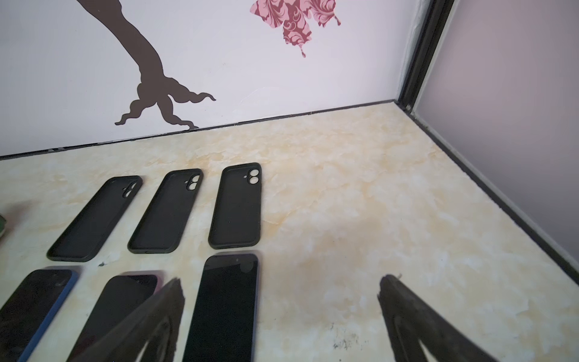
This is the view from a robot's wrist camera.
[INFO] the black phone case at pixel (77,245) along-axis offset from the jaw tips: 7 inches
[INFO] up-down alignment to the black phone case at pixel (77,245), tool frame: Down 6 inches
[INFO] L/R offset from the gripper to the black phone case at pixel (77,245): Left 12 inches
